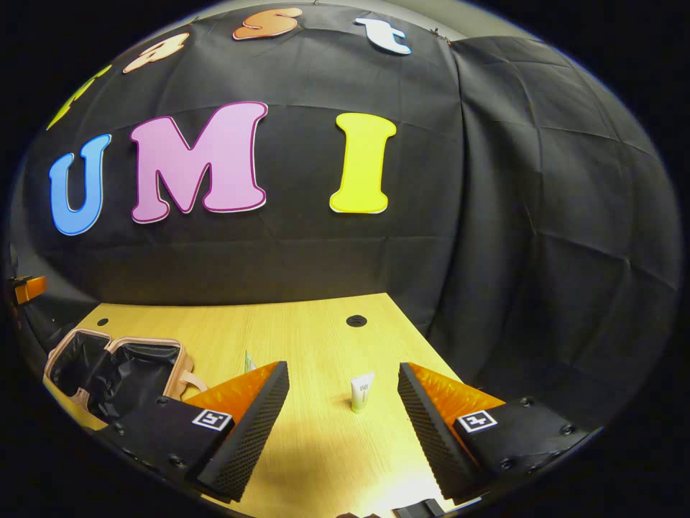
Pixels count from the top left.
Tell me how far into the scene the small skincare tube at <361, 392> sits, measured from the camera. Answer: It's roughly 28.0 centimeters from the lens.
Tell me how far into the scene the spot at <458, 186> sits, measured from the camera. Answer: It's roughly 66.4 centimeters from the lens.
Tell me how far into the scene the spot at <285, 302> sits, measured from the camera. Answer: It's roughly 65.7 centimeters from the lens.
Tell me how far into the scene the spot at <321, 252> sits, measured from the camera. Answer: It's roughly 60.9 centimeters from the lens.
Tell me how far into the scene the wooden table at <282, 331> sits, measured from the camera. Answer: It's roughly 53.2 centimeters from the lens.
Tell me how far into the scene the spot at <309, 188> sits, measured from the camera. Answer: It's roughly 52.2 centimeters from the lens.
